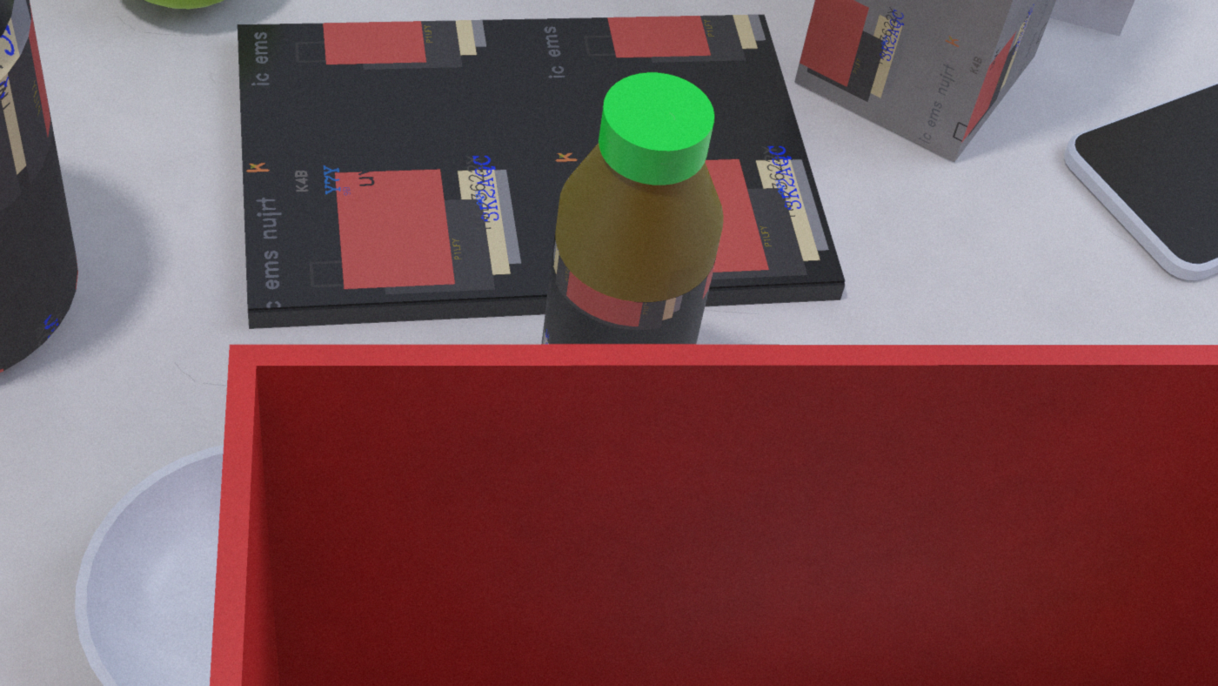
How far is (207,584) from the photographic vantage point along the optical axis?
521 mm

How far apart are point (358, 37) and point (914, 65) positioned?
0.203m

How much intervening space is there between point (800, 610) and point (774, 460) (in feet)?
0.188

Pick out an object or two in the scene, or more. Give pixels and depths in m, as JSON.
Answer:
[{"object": "book", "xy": [484, 158], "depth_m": 0.633}]

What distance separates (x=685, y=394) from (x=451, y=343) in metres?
0.280

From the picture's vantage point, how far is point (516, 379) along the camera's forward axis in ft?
1.021

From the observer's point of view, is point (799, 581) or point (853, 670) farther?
point (853, 670)

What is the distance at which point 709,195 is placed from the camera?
50.4 centimetres

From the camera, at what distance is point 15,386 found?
56.2 centimetres

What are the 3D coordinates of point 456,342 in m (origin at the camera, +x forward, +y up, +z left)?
(0.592, 0.000, 0.050)

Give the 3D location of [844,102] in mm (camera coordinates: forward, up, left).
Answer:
(680, 90, -88)

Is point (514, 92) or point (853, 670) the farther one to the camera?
point (514, 92)

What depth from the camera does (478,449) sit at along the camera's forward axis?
327 millimetres

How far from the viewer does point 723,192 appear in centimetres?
63.5

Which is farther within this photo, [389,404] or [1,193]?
[1,193]

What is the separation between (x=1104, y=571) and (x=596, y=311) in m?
0.184

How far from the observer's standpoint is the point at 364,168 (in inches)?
24.56

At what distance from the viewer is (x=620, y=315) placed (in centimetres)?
51.6
